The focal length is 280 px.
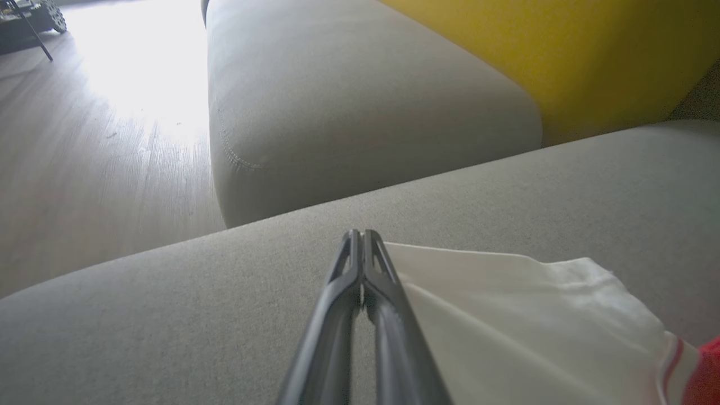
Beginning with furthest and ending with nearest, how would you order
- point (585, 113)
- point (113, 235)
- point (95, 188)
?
point (95, 188) > point (113, 235) > point (585, 113)

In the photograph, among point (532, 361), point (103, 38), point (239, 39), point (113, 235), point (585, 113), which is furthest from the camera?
point (103, 38)

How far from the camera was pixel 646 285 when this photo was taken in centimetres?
18.6

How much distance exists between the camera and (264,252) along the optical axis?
21.8 cm

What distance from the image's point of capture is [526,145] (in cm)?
49.3

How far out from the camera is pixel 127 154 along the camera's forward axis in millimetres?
879

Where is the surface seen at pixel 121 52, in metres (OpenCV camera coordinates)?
(-1.329, -0.909, 1.459)

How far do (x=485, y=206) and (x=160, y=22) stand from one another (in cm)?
251.9

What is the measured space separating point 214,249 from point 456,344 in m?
0.194

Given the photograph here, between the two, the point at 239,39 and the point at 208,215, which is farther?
the point at 208,215

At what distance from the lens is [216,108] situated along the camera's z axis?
1.408 ft

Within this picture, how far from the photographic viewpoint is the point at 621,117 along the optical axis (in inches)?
18.91

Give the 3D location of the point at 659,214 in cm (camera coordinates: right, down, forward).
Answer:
(27.0, -0.1, 23.6)

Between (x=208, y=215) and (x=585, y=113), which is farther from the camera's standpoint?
(x=208, y=215)

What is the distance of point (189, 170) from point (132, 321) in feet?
2.574

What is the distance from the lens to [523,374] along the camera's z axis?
153mm

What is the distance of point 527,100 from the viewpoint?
19.65 inches

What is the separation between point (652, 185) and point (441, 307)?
275 millimetres

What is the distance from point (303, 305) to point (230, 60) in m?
0.527

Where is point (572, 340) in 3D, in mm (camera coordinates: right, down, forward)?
(131, 78, 165)

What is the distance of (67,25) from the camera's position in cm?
179.9

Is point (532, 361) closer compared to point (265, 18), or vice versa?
point (532, 361)

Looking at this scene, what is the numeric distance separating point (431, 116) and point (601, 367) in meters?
0.360
